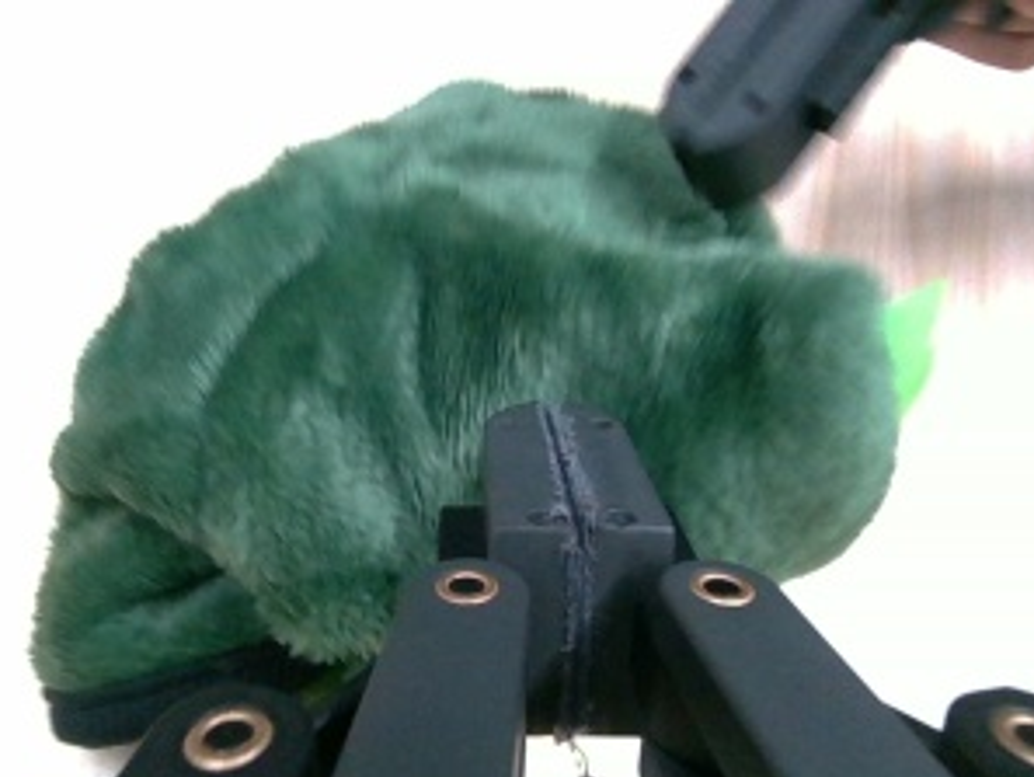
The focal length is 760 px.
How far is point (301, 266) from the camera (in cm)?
12.7
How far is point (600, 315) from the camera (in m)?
0.12
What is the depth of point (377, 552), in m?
0.11
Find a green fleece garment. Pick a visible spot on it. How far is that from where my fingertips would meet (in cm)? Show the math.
Where the fingertips would meet: at (549, 461), depth ~ 11.2 cm
Green fleece garment: at (471, 263), depth ~ 12.4 cm
Forward = object depth - fingertip depth = 12.4 - 11.2 = 1.2 cm
Right of the fingertips ~ -1.2 cm
Down from the fingertips ~ -3.2 cm
Total distance = sqrt(forward**2 + right**2 + down**2) = sqrt(1.2**2 + (-1.2)**2 + (-3.2)**2) = 3.6 cm
